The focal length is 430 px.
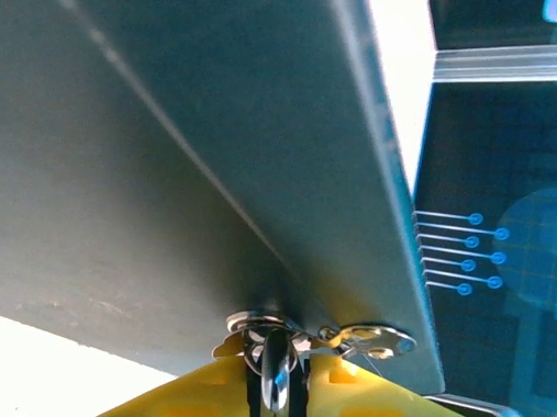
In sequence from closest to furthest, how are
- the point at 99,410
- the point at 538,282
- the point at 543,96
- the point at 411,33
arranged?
1. the point at 99,410
2. the point at 411,33
3. the point at 538,282
4. the point at 543,96

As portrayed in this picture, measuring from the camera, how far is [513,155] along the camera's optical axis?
668mm

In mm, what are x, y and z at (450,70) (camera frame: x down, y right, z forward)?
(-229, 287, 721)

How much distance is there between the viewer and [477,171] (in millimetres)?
684

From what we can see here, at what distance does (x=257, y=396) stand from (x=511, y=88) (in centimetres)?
76.1

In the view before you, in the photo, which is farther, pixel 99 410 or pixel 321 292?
pixel 99 410

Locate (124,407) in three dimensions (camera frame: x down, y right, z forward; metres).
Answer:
(0.032, -0.025, 0.067)

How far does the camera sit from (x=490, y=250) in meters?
0.645

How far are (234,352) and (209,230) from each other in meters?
0.039

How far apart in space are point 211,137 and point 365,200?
0.020 metres

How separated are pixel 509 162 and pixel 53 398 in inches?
27.44

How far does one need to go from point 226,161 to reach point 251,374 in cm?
4.9

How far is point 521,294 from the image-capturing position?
2.013 ft

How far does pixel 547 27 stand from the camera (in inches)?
24.47

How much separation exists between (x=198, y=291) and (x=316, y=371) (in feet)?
0.089

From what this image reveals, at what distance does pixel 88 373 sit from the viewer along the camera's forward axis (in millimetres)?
147

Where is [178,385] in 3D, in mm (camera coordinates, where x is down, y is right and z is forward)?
(32, -18, 74)

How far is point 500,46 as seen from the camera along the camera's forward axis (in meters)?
0.681

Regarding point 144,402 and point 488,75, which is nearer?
point 144,402

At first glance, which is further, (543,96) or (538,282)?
(543,96)

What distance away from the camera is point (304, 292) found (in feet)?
0.244

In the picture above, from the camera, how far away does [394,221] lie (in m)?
0.055

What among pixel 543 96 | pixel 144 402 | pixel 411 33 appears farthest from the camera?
pixel 543 96
